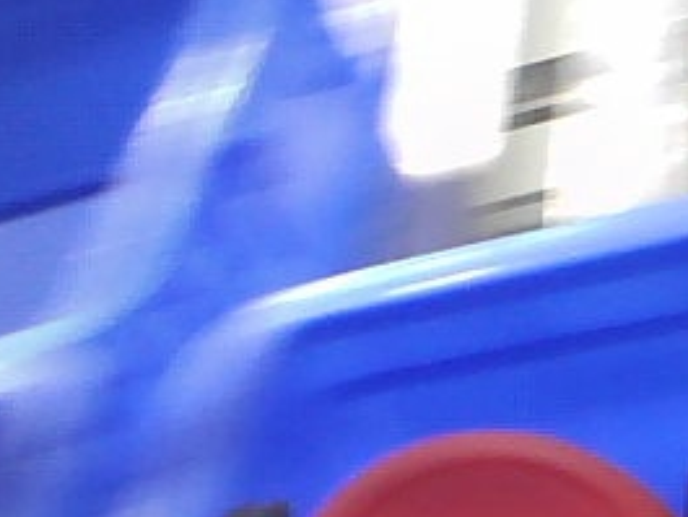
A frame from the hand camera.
How far does pixel [515, 289] sit from pixel [338, 461] in inches?
Answer:
3 inches
How far off is pixel [338, 461] from whoever took this picture in inches?
Answer:
15 inches
distance from pixel [260, 196] to pixel [97, 422] in inches?
Answer:
6 inches
Is pixel [414, 183] further away from the camera than pixel [97, 422]? Yes or no?
Answer:
yes
What's the range from the camera to pixel [562, 203] in inches?
Answer:
23 inches
Estimate the real-world distance between pixel [414, 183] and pixel [582, 120]. (in inches)
Answer:
4 inches
What's the distance from my viewpoint to pixel [515, 289] in inches?
Answer:
13 inches
